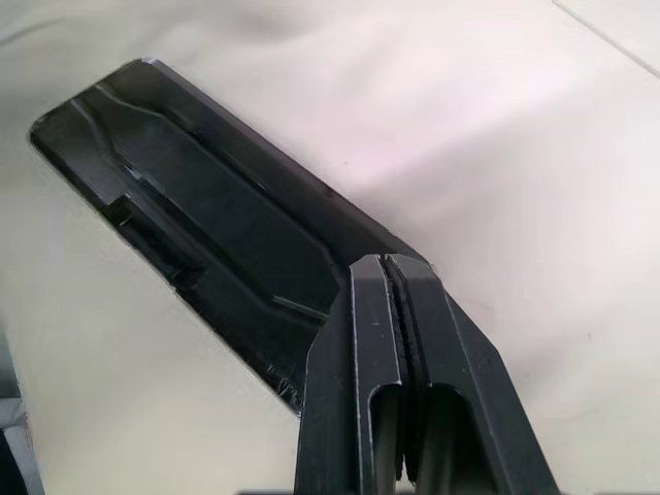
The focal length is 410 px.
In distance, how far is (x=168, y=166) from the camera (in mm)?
177

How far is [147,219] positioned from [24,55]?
0.186 meters

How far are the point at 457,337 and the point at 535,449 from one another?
0.018 metres

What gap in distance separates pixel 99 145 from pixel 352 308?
0.170 m

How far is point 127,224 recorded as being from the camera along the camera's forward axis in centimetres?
16.8

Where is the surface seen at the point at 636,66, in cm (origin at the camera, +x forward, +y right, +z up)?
(25.8, 19.9, 11.5)

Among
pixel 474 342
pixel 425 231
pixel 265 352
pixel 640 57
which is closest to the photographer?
pixel 474 342

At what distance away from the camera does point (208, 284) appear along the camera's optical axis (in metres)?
0.152

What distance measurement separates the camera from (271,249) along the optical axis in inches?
6.04

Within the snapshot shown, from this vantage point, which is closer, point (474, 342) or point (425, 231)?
point (474, 342)

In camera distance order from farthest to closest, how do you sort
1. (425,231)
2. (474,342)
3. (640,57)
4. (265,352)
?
(640,57)
(425,231)
(265,352)
(474,342)

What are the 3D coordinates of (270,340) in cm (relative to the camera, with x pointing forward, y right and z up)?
(14.0, -1.9, -3.3)

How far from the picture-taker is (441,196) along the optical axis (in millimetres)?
208

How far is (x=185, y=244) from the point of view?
16.0 centimetres

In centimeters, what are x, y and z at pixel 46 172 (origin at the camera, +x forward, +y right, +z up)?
(21.7, -15.0, 4.0)

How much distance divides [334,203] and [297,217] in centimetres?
1.6

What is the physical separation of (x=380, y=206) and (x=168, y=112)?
0.112m

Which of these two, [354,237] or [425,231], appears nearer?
[354,237]

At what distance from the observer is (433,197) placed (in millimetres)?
207

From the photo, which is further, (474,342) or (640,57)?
(640,57)

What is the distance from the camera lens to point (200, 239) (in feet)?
0.522

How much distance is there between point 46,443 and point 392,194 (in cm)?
18.6

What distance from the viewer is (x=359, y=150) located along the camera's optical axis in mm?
222
